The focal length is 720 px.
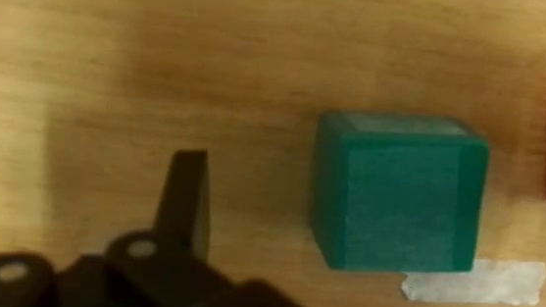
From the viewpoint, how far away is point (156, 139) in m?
0.17

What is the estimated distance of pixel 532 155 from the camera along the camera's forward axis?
0.19 meters

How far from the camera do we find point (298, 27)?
0.561 ft

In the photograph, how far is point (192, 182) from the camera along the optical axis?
14.0cm

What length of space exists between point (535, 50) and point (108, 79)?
0.345 ft

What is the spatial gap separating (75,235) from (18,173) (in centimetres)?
2.1

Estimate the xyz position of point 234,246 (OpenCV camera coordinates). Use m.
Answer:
(-0.010, 0.024, 0.184)

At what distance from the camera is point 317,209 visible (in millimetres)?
177

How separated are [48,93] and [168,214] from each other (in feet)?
0.19

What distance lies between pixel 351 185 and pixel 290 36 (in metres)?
0.04

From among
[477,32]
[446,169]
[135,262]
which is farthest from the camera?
[477,32]

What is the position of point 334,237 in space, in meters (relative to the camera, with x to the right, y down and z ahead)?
(0.014, 0.019, 0.160)

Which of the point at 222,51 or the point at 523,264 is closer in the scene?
the point at 222,51

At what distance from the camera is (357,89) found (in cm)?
17.7

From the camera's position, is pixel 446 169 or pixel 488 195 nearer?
pixel 446 169

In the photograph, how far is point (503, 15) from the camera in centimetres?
17.6

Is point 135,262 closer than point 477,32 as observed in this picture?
Yes

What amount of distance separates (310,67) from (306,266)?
52 millimetres

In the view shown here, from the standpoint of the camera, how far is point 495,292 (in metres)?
0.20

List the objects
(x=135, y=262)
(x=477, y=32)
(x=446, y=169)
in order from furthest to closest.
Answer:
(x=477, y=32) → (x=446, y=169) → (x=135, y=262)

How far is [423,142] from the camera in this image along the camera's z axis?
15.5 centimetres

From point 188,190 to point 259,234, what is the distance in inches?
1.97

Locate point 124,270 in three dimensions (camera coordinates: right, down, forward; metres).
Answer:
(-0.022, 0.018, 0.110)
